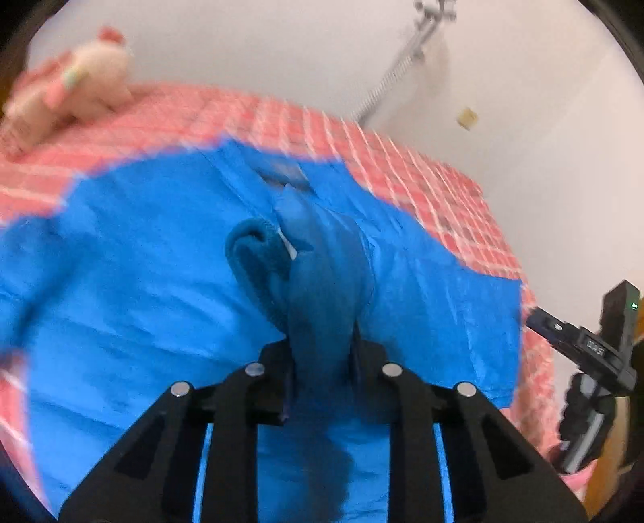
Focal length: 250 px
If I'm looking through this camera, how far away is the blue jacket @ (120, 281)? In cm, please. Roughly is fine. Leave out the unit. 14
If I'm looking through this camera, how far away is the spot at pixel (453, 135)? In cm, please. Roughly is fine. Leave out the unit. 90
If I'm looking through this camera, how far away is the spot at pixel (301, 280)? In cm, please. Roughly is fine. Leave out the unit. 9
If I'm looking through this camera, how far away is the spot at pixel (390, 273)? In cm, please. Roughly is fine. Leave out the unit. 21
If I'm looking through this camera, how far away is the spot at pixel (303, 465)? In cm, please. Roughly is fine. Leave out the unit. 12
